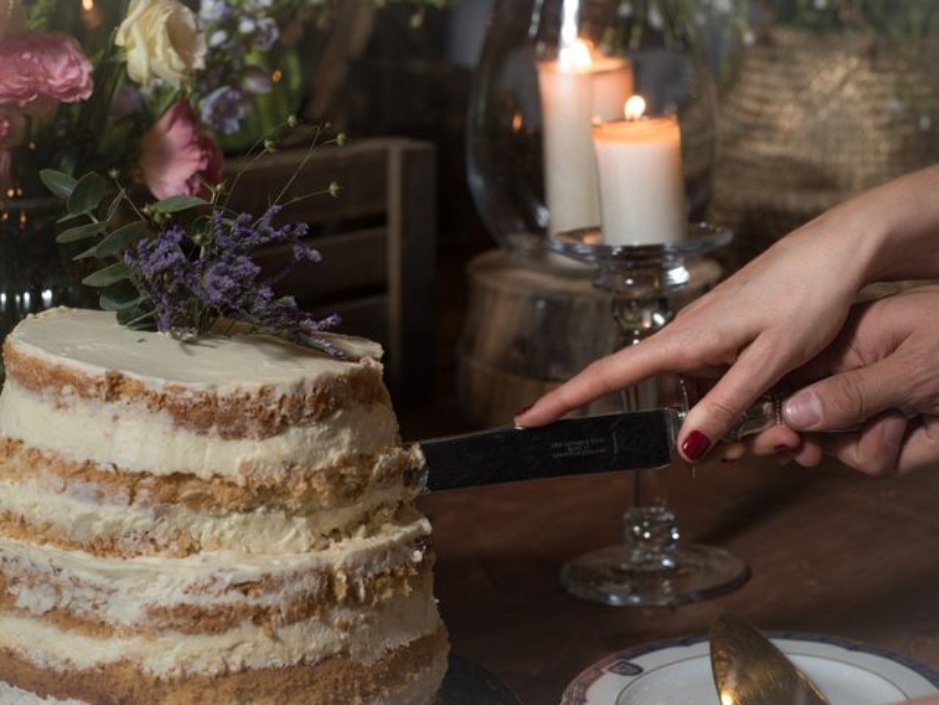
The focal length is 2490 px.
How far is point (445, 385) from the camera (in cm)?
185.6
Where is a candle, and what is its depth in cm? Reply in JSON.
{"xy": [572, 125], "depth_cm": 158.4}
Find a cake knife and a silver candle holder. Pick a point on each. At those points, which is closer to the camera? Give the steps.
Cake knife: pixel (570, 447), depth ≈ 121.1 cm
Silver candle holder: pixel (649, 497), depth ≈ 144.4 cm
Comparison: 121.1 < 144.4
Answer: cake knife
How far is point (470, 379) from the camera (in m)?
1.723
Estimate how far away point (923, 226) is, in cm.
130.0
